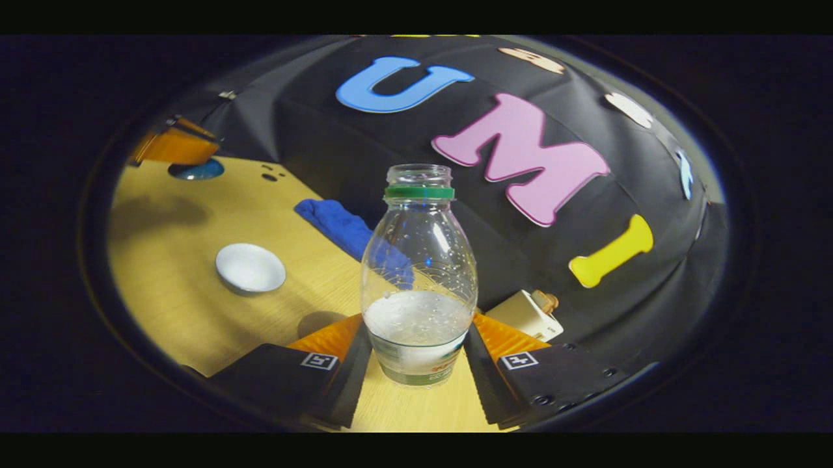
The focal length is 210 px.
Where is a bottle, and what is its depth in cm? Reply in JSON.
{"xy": [418, 260], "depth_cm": 9.5}
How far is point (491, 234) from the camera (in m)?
0.571
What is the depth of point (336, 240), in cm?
45.0
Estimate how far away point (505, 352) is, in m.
0.088
